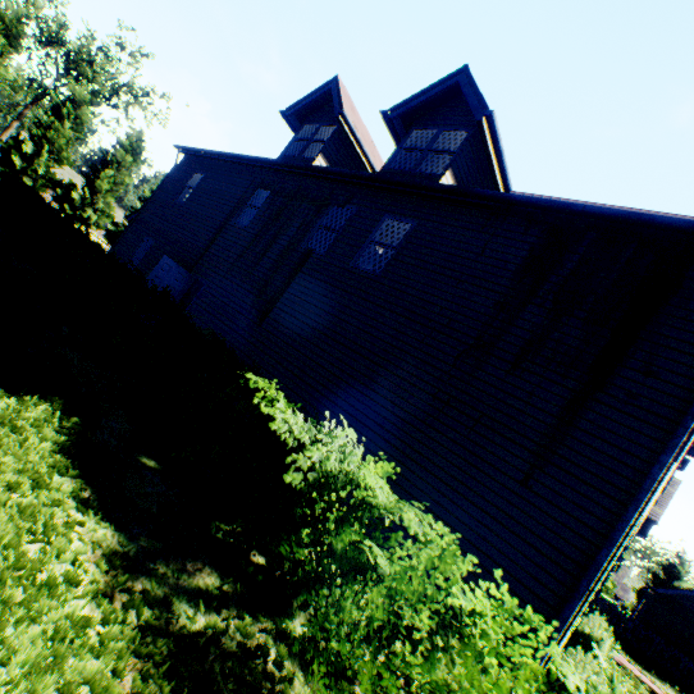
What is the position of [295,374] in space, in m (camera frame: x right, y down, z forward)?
(-1.23, 0.64, 9.49)

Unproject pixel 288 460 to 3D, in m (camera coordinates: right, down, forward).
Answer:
(-0.49, 0.93, 3.31)

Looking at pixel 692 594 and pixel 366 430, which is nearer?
pixel 366 430

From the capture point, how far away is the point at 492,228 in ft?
28.5

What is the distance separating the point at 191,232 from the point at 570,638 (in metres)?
16.3

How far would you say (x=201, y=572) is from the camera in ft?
10.2

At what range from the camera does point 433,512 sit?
22.0 feet

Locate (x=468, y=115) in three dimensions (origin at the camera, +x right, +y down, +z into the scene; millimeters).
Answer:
(3074, -5948, 10897)

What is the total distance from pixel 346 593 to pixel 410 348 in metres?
5.24

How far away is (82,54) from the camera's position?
42.1m

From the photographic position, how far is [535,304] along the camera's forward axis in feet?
24.7

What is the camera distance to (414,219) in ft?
32.4

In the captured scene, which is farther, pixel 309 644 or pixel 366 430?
pixel 366 430

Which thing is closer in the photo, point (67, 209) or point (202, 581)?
point (202, 581)

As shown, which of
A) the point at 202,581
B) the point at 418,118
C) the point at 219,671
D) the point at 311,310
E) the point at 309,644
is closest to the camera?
the point at 219,671

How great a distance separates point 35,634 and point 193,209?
16118 mm

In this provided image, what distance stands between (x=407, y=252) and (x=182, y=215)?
35.3ft

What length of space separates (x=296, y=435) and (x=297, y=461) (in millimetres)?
275

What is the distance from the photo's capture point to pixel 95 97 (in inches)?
1460

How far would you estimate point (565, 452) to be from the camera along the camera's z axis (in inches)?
246

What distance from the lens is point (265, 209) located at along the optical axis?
13.3m

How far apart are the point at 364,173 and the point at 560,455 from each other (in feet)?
26.7

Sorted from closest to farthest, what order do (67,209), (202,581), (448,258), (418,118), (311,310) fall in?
(202,581)
(448,258)
(311,310)
(418,118)
(67,209)
